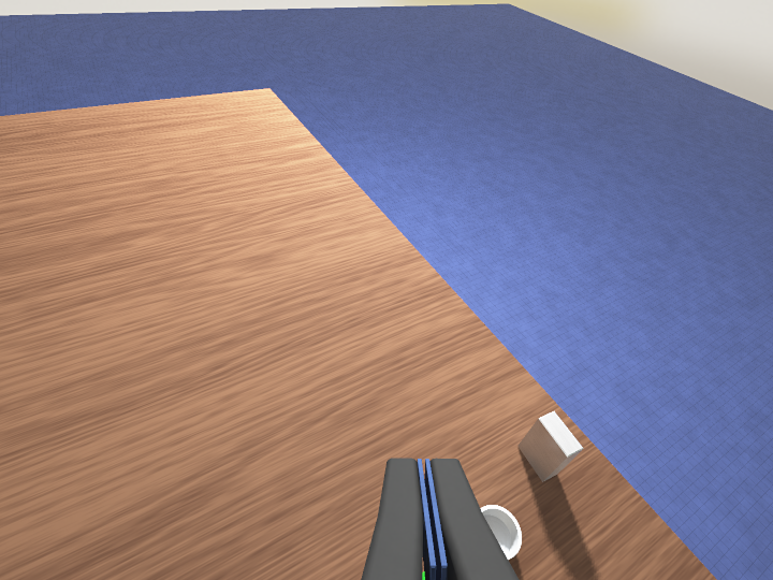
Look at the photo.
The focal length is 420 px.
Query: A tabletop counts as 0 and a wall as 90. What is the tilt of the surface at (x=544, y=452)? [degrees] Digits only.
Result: 90
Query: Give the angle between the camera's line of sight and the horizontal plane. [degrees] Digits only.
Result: 45
